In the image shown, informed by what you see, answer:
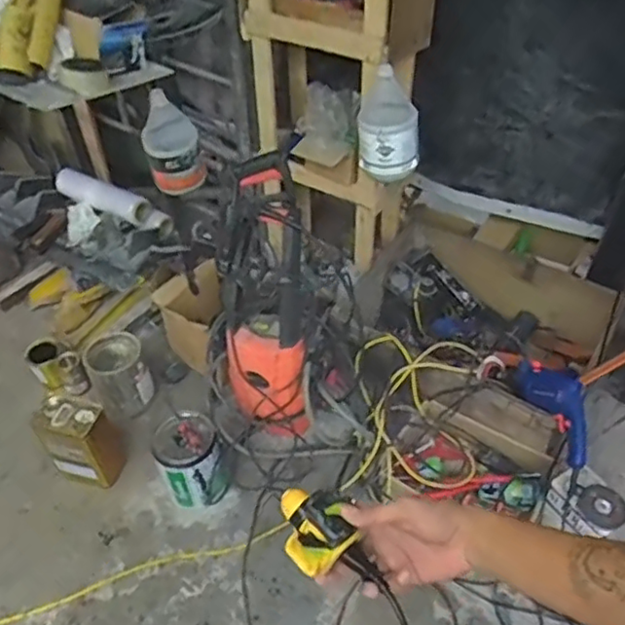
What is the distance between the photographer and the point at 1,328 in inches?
87.21

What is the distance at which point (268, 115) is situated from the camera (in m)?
1.96

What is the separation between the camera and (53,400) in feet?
5.43

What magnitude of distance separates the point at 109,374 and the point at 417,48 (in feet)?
4.12

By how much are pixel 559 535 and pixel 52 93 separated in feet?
4.55

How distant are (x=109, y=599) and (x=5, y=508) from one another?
421mm

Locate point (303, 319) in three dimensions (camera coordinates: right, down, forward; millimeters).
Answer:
(-24, 19, 1642)

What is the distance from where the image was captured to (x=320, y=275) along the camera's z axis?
2.15 m

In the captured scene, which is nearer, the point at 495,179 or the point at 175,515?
the point at 175,515

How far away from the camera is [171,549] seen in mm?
1621

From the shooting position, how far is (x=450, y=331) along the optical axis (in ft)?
6.21

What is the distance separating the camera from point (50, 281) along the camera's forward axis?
7.656ft

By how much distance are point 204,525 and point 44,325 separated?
0.99 m

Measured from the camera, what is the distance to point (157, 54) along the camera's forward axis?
7.739ft

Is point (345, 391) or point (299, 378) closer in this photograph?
point (299, 378)

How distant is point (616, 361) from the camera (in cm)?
143.6

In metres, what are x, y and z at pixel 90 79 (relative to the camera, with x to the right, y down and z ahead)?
(-0.519, -0.544, 1.481)

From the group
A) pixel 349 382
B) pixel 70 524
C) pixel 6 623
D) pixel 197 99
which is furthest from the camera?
pixel 197 99

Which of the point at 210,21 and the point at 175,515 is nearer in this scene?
the point at 175,515

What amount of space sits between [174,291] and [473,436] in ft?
3.26

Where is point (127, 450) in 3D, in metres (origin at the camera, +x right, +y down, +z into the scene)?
(-0.497, 0.369, 1.700)

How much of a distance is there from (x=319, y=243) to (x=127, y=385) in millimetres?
763

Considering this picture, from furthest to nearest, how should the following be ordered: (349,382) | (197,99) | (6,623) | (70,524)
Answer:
(197,99)
(349,382)
(70,524)
(6,623)
